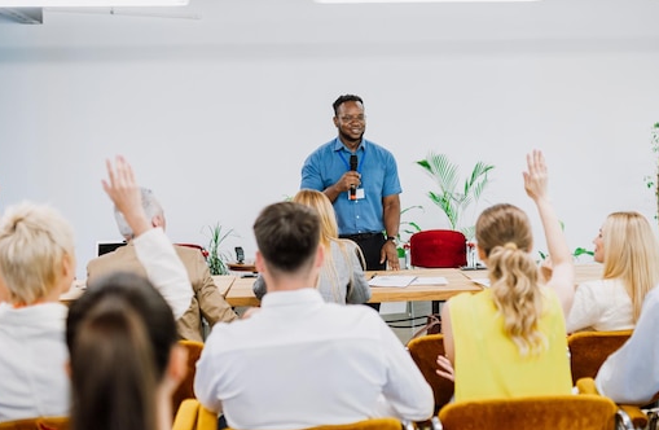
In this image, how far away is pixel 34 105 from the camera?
758cm

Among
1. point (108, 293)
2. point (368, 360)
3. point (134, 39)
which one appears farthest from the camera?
point (134, 39)

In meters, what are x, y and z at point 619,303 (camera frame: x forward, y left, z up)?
(2.82, -1.17, -0.36)

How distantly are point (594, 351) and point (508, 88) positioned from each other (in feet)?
17.8

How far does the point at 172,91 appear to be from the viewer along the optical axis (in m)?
7.56

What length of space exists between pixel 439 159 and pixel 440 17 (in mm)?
1534

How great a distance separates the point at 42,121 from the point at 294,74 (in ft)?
8.98

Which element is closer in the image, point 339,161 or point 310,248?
point 310,248

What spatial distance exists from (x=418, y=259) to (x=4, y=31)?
5078 millimetres

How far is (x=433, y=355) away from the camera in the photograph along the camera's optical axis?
2.96m

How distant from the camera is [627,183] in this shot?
7.82 metres

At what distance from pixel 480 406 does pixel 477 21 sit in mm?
6401

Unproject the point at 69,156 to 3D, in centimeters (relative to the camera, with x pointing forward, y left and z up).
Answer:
(763, 278, 63)

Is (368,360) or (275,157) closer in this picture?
(368,360)

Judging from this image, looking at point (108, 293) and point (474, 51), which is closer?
point (108, 293)

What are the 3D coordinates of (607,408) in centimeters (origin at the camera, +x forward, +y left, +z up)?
(194, -77, -54)

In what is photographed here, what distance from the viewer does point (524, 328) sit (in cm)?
208

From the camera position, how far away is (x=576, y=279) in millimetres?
3982

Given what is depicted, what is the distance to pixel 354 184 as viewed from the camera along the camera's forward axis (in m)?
5.26

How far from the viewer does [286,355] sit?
5.99 ft

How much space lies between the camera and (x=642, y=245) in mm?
2821

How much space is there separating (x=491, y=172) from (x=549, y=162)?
0.68 meters

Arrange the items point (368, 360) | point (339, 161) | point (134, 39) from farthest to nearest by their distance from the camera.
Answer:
point (134, 39), point (339, 161), point (368, 360)
